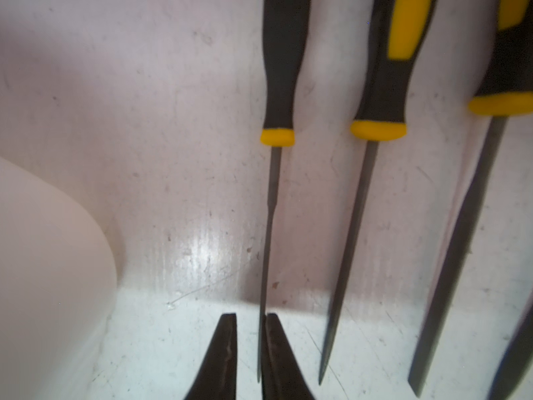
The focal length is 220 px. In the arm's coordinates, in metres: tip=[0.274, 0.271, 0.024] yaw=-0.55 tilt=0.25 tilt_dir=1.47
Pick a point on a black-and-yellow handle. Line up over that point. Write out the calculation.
Black-and-yellow handle: pixel (400, 18)
Spot straight below the gripper: (258, 302)
Offset right in the picture ~ 0.043 m
Offset up in the picture ~ 0.105 m
Picture right, in the arm's axes = (cos(yaw), sin(yaw)) = (cos(-0.55), sin(-0.55)) = (0.853, -0.523)
Picture up, in the arm's axes = (-sin(yaw), cos(yaw)) = (0.523, 0.853)
Move = offset right * picture right + offset up * picture up = 0.043 * (0.853, -0.523) + 0.105 * (0.523, 0.853) = (0.092, 0.067) m
Target = tip + move = (0.274, 0.271) + (0.092, 0.067) = (0.366, 0.338) m
Distance to move = sqrt(0.092**2 + 0.067**2) = 0.114 m
Already lined up (within 0.02 m)? 0.114 >= 0.02, so no
